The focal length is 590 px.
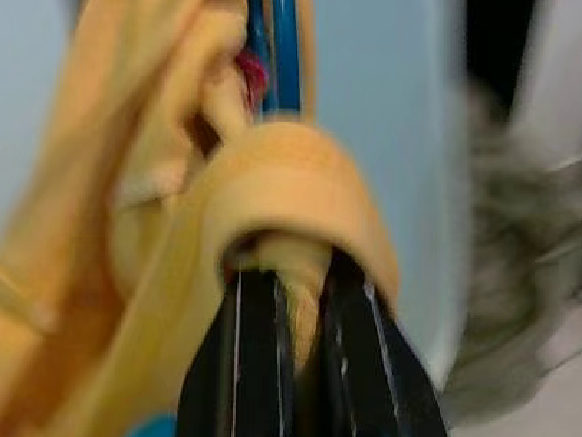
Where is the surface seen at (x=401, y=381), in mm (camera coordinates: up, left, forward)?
(-20, -14, 75)

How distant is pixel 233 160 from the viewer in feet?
0.318

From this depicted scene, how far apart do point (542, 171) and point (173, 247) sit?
860mm

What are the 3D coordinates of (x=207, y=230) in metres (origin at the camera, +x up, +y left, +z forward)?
(-0.002, 0.014, 0.095)

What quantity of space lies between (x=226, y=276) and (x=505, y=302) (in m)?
0.865

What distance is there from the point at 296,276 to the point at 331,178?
0.056 ft

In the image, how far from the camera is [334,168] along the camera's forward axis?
0.094 meters

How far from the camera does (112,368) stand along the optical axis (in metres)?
0.124

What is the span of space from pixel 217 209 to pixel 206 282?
13 millimetres

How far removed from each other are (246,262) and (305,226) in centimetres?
1.1

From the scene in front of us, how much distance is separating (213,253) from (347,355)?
2.9 centimetres

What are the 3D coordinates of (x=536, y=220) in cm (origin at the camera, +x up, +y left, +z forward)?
(-0.3, -35.8, 87.0)

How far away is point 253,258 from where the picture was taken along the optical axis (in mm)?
87

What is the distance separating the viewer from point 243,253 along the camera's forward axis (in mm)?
88

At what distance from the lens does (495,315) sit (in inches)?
34.47

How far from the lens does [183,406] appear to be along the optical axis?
0.248 feet

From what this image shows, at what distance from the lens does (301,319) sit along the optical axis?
8.3 cm

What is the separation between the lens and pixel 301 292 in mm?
84
